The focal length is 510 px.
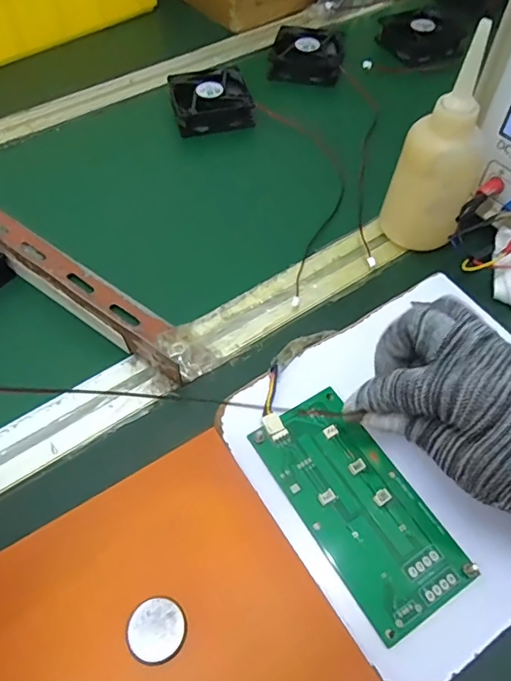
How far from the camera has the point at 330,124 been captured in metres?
0.54

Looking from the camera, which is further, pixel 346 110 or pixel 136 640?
pixel 346 110

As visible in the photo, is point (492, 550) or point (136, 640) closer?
point (136, 640)

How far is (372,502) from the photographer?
29.6 centimetres

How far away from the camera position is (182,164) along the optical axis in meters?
0.56

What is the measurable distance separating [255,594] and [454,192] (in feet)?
1.00

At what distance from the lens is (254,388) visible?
1.115ft

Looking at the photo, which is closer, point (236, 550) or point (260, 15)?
point (236, 550)

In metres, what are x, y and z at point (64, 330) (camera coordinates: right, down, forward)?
(-0.159, -0.009, 0.426)

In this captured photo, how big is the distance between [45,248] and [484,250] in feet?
1.21

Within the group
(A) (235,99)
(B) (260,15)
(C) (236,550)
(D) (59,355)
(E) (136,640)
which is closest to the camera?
(E) (136,640)

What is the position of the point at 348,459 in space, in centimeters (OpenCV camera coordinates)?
(5.6, 7.2, 31.0)

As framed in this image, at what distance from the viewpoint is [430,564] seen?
279mm

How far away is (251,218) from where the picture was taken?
571 millimetres

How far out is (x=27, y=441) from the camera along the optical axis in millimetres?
338

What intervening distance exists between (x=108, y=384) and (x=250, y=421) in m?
0.11

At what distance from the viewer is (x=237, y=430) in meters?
0.32

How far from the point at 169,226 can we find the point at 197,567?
1.295ft

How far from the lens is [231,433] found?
0.32 m

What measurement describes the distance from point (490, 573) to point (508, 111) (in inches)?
12.40

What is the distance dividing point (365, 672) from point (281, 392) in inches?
6.18

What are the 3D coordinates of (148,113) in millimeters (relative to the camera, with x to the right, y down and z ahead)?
(-115, -244, 551)

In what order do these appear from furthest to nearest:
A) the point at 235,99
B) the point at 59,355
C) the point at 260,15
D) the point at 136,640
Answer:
the point at 260,15 > the point at 235,99 > the point at 59,355 > the point at 136,640
